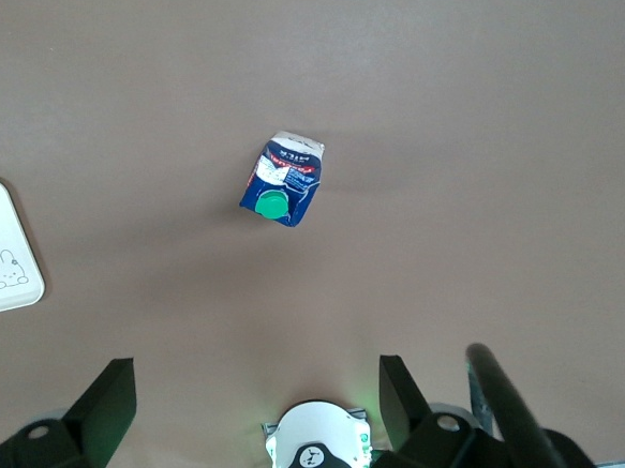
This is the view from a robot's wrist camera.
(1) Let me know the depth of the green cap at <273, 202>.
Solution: about 0.449 m
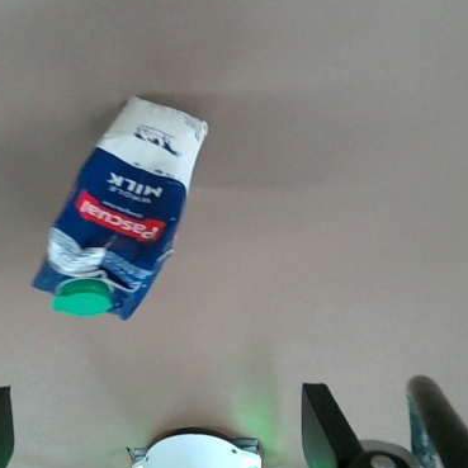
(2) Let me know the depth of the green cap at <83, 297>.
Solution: about 0.296 m
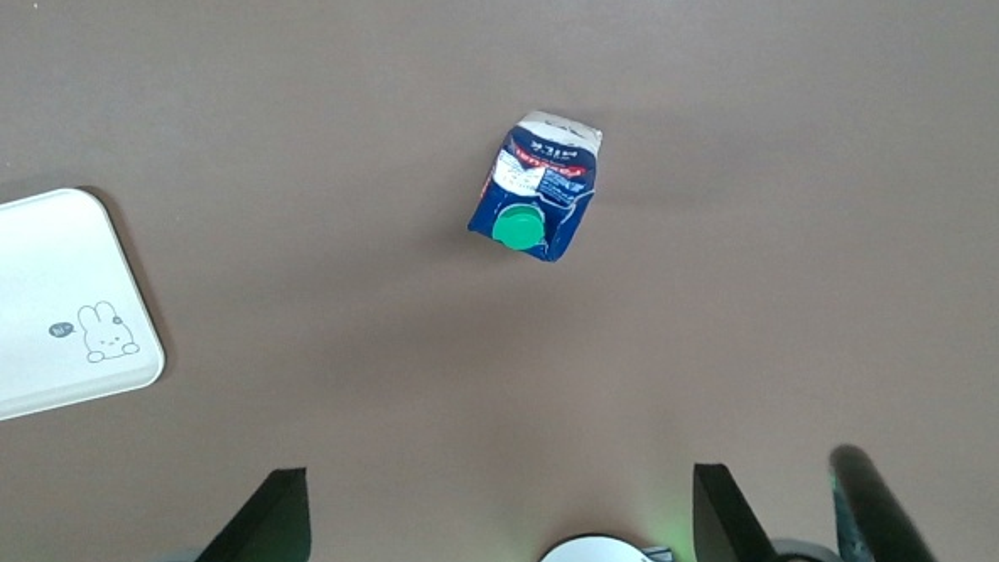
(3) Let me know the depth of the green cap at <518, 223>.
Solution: about 0.449 m
